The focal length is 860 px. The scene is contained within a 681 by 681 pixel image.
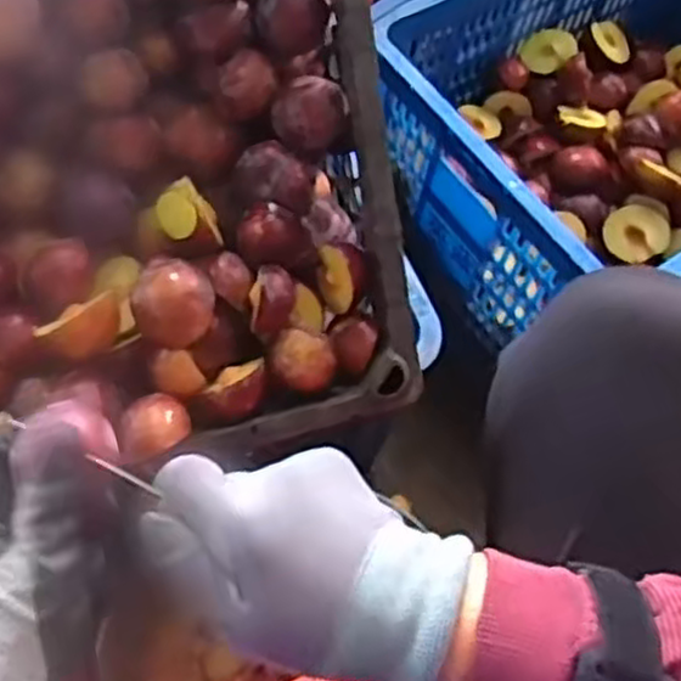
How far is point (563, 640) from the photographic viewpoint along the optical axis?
0.346m

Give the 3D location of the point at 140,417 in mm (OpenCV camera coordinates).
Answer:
(-125, 44, 536)

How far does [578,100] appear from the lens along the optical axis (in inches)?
37.53

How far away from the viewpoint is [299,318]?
0.562 meters

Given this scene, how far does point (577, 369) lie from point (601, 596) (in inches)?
7.47

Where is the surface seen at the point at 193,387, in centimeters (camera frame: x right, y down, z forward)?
(-9.4, 2.6, 54.9)

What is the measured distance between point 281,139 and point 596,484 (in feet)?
0.945

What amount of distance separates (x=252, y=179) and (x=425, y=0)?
0.386 m

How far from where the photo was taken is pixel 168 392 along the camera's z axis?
54.4 centimetres

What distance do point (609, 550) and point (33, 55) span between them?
46.7cm

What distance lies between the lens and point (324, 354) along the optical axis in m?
0.565

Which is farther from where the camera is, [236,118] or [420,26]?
[420,26]

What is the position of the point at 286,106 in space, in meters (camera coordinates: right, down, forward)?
(-0.037, -0.160, 0.562)

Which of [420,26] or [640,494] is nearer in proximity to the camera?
[640,494]

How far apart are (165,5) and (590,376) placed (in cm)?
35.6

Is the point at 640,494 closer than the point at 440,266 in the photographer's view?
Yes

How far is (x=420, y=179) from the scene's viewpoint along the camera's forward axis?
2.866ft

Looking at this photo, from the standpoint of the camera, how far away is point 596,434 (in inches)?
20.84

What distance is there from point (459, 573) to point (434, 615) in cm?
2.3

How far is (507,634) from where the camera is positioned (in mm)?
349

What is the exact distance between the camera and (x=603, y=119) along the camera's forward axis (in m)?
0.949
